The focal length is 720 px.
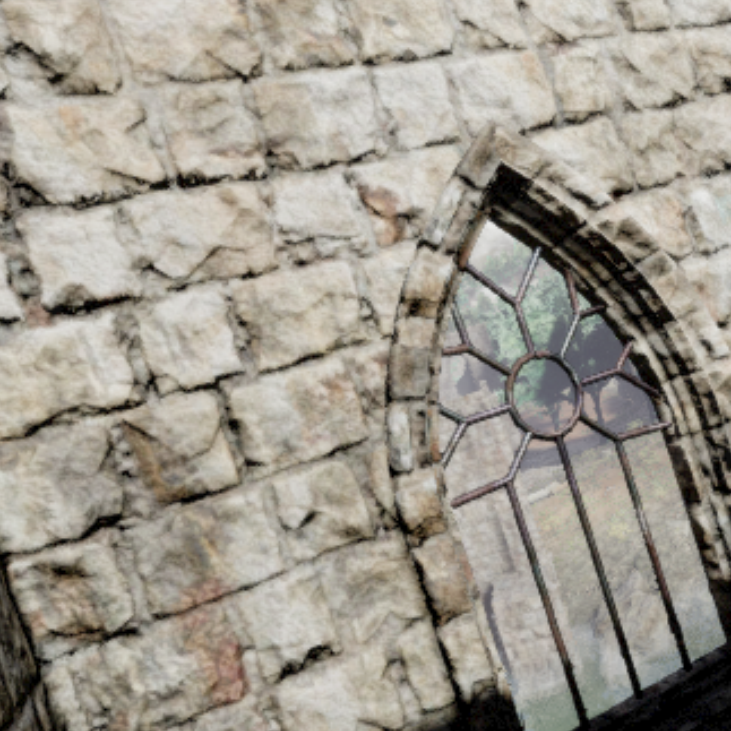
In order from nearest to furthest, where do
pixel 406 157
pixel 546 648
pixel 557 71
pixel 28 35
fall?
1. pixel 28 35
2. pixel 406 157
3. pixel 557 71
4. pixel 546 648

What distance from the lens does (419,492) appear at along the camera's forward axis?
320cm

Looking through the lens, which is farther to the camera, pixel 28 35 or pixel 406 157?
pixel 406 157

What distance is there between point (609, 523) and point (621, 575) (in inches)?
146

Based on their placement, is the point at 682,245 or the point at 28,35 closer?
the point at 28,35

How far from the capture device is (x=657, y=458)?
32.6 metres

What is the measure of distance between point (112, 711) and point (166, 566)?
1.86ft

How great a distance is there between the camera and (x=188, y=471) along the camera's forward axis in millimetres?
2968

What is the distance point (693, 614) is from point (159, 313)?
2467 centimetres

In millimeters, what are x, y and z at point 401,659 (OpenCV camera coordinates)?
(167, 1305, 3064)

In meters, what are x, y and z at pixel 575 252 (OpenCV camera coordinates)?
(1.14, -0.59, 3.86)

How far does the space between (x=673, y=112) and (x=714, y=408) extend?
1677mm

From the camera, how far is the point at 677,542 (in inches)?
1072

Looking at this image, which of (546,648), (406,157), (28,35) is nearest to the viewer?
(28,35)

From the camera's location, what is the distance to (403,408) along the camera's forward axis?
3.23 meters

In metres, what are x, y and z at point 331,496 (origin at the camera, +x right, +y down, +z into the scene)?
(-0.13, 0.58, 3.11)

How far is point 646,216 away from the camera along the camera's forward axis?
391 cm

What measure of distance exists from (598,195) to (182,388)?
7.50 ft

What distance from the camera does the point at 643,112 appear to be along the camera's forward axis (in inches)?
159

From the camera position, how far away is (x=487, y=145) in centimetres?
362

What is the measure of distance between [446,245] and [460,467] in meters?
24.6

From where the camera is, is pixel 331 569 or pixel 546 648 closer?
pixel 331 569

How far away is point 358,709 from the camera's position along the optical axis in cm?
297
